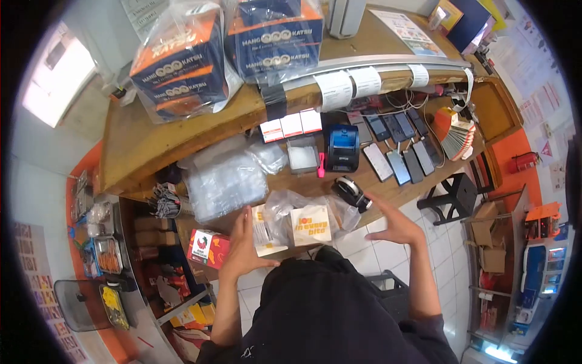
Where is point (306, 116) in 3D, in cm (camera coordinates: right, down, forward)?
(4.3, -25.1, 67.8)

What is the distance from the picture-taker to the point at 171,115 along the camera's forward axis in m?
0.329

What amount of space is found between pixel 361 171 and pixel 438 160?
1.553 ft

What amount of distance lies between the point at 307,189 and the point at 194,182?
47.4 centimetres

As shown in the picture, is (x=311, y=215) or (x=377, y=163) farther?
(x=377, y=163)

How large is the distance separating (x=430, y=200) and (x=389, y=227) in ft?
4.480

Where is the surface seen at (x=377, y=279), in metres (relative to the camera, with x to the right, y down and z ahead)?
(0.618, 0.730, 1.166)

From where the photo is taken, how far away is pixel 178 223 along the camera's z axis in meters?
0.664

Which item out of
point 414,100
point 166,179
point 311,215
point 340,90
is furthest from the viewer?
point 414,100

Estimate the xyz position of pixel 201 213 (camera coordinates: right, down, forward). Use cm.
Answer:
(-38.4, 12.7, 68.0)

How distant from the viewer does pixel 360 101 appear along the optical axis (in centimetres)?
76.8

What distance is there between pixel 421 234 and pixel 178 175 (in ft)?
2.883

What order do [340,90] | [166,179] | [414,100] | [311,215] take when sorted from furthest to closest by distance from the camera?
[414,100]
[166,179]
[311,215]
[340,90]

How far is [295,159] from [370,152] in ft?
1.060

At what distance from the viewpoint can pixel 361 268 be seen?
1376 millimetres

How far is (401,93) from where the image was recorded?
0.796 meters

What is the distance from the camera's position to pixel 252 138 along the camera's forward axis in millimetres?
729

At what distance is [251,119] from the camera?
0.374 m

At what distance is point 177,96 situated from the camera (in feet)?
0.964

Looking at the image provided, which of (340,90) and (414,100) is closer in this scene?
(340,90)

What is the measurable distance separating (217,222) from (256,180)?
23.8cm

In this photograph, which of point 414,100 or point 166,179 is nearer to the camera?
point 166,179

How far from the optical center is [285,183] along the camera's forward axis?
2.400 feet
